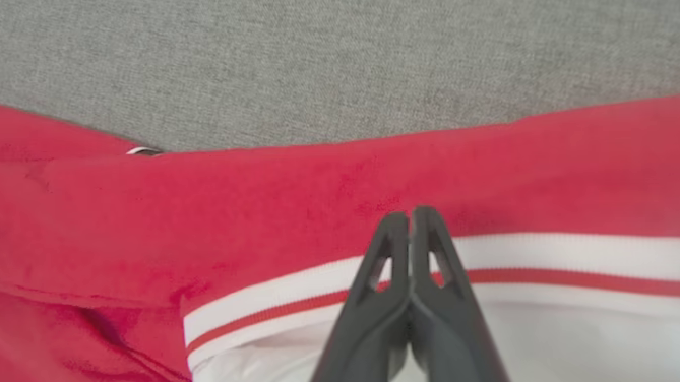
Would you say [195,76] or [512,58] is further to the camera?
[195,76]

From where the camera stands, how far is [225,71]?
18.5 cm

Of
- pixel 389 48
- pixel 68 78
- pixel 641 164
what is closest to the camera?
pixel 641 164

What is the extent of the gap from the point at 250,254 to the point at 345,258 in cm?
3.2

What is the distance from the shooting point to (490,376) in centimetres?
6.4

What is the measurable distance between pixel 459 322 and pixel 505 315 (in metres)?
0.048

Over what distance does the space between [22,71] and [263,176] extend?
0.166 meters

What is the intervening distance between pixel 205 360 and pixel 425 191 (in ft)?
0.258

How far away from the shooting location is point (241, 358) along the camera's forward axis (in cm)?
14.1

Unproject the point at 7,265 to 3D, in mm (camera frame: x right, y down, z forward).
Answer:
(-119, 27, 194)

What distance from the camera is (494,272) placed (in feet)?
0.382

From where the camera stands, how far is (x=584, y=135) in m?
0.110

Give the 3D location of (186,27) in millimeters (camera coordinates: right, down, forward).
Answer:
(-58, -63, 198)

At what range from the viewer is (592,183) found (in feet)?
0.356

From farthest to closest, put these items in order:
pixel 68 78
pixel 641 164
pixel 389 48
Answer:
1. pixel 68 78
2. pixel 389 48
3. pixel 641 164

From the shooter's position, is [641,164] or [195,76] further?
[195,76]

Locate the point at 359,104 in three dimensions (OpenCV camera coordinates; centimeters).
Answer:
(0.6, -2.8, 16.0)

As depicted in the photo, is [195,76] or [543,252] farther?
[195,76]

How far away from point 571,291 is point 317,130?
0.306ft

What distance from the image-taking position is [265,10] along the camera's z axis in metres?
0.181

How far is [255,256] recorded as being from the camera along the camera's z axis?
0.156 m

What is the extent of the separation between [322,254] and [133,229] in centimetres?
6.6

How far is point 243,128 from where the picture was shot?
17.9 cm
